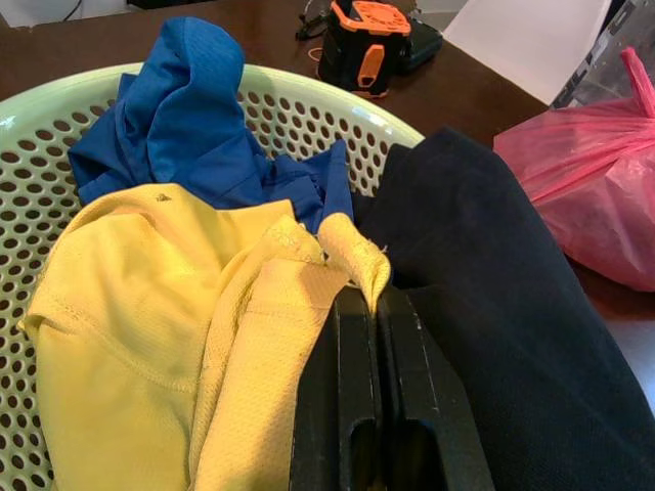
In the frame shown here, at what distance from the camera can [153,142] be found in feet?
0.731

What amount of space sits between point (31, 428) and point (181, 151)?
0.505ft

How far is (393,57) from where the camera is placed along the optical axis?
0.420 m

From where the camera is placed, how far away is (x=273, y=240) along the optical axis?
0.165 metres

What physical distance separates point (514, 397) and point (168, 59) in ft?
0.695

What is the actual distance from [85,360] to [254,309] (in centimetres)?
8.9

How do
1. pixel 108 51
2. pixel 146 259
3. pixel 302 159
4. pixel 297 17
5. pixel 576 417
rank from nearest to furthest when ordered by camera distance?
pixel 576 417 < pixel 146 259 < pixel 302 159 < pixel 108 51 < pixel 297 17

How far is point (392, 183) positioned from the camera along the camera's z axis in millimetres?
212

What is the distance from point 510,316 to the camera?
0.406 ft

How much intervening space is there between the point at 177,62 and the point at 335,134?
10.9 cm

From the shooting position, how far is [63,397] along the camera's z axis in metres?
0.155

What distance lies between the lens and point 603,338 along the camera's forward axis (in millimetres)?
121

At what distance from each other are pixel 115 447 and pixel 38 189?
149 millimetres

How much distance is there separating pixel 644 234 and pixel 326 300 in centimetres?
28.9

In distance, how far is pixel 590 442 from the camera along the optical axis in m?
0.090

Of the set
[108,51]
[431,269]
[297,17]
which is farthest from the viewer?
[297,17]

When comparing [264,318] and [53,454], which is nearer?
[264,318]

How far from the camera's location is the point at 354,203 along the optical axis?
278 mm

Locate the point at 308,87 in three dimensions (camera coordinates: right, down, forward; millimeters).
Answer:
(-13, -100, 271)

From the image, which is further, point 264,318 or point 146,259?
point 146,259

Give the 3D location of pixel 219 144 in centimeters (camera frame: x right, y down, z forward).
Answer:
(-6.6, -5.7, 24.9)

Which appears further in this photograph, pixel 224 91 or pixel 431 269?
pixel 224 91

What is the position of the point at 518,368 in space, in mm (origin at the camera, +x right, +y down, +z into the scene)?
(48, 33, 104)
